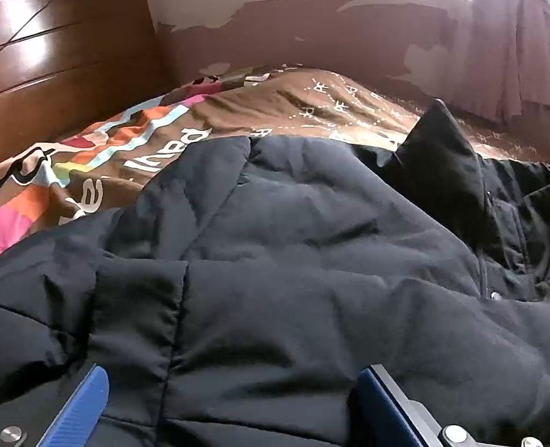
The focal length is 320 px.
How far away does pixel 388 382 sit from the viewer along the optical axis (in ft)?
0.299

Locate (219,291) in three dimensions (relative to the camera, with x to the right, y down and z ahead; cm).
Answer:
(-2.1, 2.6, 12.0)

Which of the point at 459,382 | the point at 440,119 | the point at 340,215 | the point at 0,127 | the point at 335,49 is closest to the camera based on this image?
the point at 459,382

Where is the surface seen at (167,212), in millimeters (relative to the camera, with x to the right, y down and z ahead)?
(-57, -7, 165)

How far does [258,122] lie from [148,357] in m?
0.465

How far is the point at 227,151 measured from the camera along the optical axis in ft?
0.713

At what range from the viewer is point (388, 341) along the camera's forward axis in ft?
0.377

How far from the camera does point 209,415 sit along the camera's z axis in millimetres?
92

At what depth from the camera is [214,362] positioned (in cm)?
10.5

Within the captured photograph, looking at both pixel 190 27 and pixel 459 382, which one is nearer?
pixel 459 382

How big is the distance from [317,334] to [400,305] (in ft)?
0.128

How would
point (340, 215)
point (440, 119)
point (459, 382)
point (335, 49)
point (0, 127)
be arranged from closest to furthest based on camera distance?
point (459, 382)
point (340, 215)
point (440, 119)
point (0, 127)
point (335, 49)

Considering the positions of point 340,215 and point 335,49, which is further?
point 335,49

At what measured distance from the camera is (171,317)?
11.3cm

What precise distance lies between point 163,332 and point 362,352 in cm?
7.7

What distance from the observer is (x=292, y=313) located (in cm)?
11.8

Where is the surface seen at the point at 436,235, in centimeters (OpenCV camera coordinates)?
(9.7, 0.4, 17.4)

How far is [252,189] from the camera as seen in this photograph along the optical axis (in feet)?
0.607

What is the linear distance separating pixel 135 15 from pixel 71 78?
0.378 metres

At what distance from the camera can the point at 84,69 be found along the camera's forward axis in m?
0.732

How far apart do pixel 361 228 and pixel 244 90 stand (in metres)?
0.547

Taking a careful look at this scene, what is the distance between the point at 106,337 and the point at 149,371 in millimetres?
24

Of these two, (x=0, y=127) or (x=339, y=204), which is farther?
(x=0, y=127)
